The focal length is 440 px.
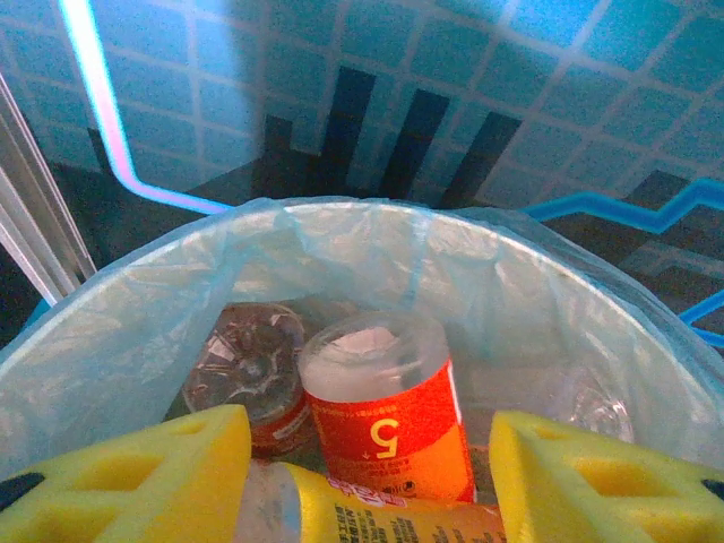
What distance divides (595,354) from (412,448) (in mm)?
89

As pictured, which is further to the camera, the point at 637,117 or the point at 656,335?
the point at 637,117

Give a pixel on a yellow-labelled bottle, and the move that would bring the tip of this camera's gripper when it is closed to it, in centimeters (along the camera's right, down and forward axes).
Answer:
(385,515), offset (0.5, 3.0, 2.2)

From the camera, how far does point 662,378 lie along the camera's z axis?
0.166 meters

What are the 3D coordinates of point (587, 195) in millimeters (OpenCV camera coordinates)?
(145, -49, 282)

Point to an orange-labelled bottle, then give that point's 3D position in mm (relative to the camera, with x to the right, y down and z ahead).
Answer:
[390,425], at (10, 51, 145)

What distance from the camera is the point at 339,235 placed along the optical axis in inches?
6.64

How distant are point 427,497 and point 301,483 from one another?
5.8cm

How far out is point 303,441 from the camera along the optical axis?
0.626 feet

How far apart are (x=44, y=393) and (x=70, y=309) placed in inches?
0.99

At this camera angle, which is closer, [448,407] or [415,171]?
[448,407]

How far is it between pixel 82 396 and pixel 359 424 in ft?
0.294

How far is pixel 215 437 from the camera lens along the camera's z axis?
0.249 ft

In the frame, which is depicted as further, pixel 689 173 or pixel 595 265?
pixel 689 173

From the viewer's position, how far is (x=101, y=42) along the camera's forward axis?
0.788 feet

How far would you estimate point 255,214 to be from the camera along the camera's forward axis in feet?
0.513

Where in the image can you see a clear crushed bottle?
[243,362]

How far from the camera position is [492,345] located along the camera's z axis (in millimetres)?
197

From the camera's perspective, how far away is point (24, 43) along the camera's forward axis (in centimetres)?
24.7

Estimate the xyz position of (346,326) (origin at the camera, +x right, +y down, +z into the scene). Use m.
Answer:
(-0.006, 0.023, 0.182)
